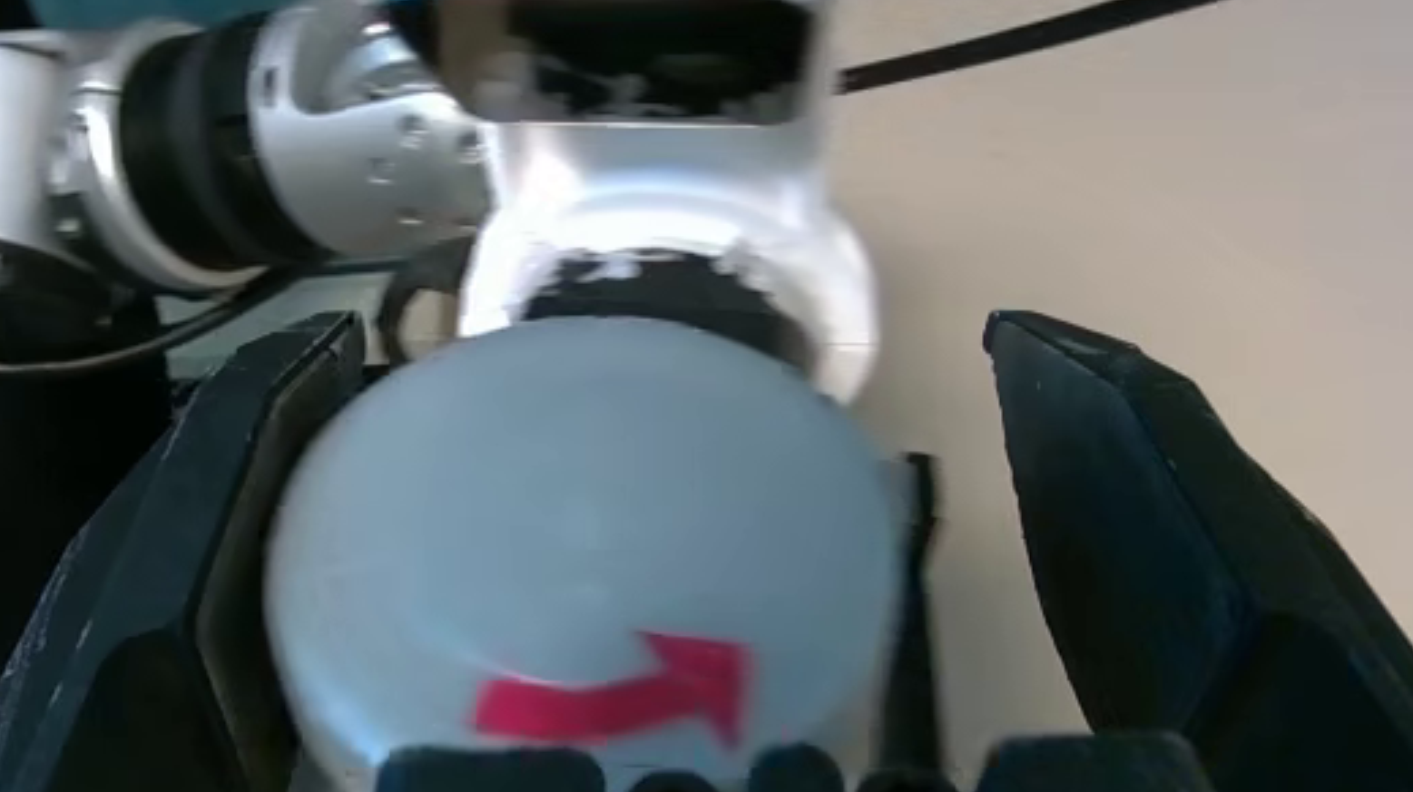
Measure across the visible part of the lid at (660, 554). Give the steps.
True size ≈ 5.6 cm
Edges: (271, 634), (909, 503)
Size in pixels = √((909 - 271)² + (634 - 503)²) = 651 px
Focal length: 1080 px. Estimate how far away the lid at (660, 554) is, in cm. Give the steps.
Depth = focal length · true size / size in pixels = 1080 · 5.6 / 651 = 9.3 cm
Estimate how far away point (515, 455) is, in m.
0.096
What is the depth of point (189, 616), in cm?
7.6
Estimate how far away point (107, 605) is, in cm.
7.6
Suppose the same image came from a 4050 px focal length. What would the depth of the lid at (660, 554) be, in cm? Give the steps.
Depth = focal length · true size / size in pixels = 4050 · 5.6 / 651 = 34.8 cm
